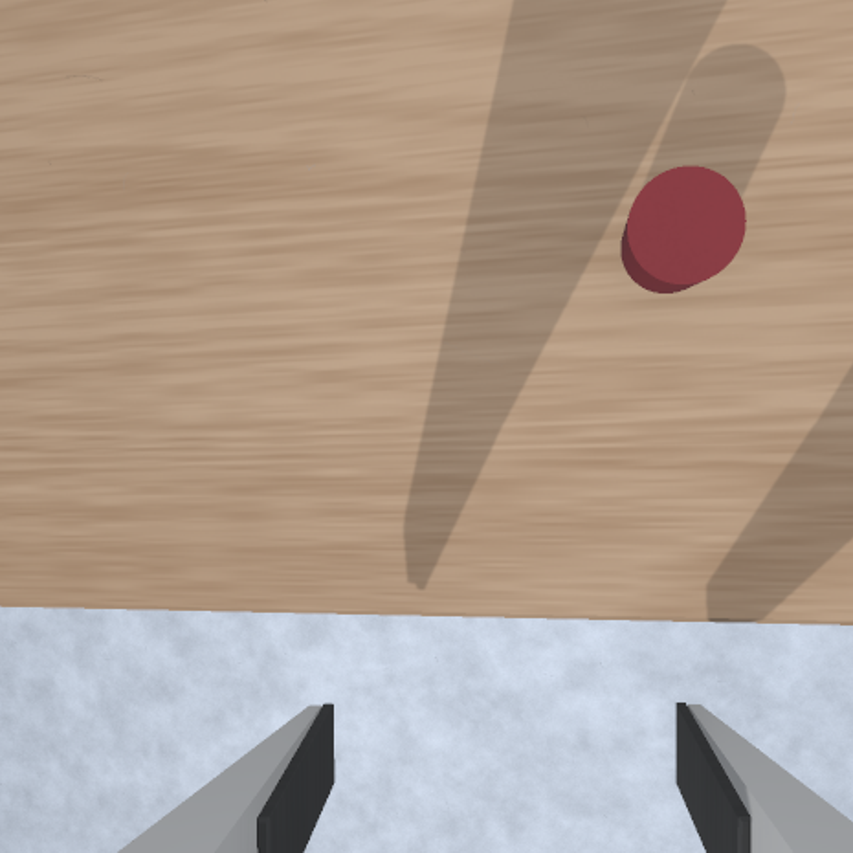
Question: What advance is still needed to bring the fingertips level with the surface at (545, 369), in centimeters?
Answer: 1.5 cm

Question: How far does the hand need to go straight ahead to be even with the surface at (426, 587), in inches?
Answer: 1.0 in

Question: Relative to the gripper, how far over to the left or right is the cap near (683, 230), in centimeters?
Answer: right: 3.1 cm

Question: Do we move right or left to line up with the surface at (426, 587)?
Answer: left

